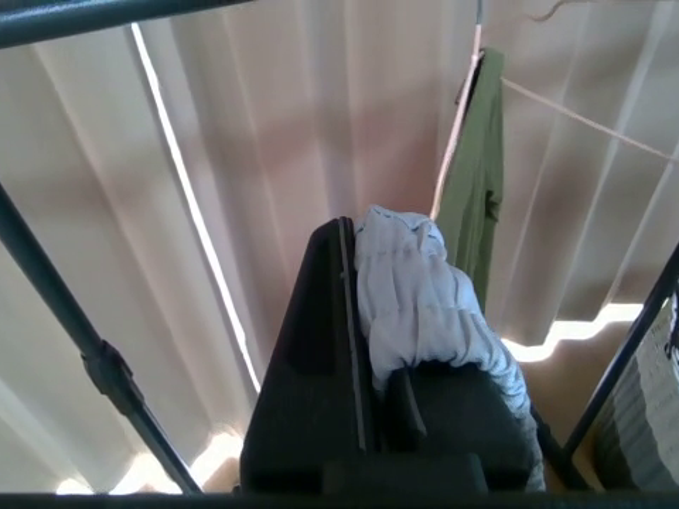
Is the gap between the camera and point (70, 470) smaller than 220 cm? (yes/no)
yes

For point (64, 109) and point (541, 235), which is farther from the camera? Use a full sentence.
Between point (64, 109) and point (541, 235), the one lying at greater depth is point (541, 235).

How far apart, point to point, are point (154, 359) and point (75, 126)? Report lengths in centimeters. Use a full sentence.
Point (75, 126) lies at a distance from point (154, 359) of about 45.9 cm.

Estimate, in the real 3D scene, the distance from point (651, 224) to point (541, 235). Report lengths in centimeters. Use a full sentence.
The straight-line distance between point (651, 224) and point (541, 235) is 24.6 cm.

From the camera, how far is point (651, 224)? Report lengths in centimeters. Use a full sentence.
The camera sees point (651, 224) at a depth of 97.6 cm.

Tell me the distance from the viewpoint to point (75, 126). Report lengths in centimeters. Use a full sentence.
The photo places point (75, 126) at a depth of 55.3 cm.

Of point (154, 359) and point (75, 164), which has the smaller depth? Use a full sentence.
Point (154, 359) and point (75, 164) differ in depth, and the closer of them is point (75, 164).

